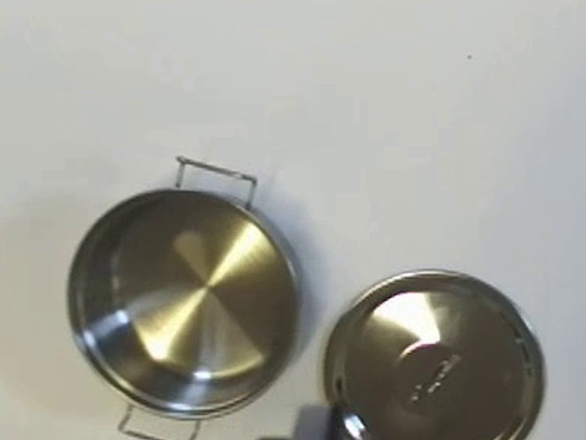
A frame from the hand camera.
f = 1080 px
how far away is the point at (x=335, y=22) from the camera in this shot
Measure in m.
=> approximately 0.469 metres
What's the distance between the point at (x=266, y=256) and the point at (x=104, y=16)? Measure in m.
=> approximately 0.124 metres
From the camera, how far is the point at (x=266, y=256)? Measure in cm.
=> approximately 47.4 centimetres
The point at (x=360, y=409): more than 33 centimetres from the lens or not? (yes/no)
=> yes
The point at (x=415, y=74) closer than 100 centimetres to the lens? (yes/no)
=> yes
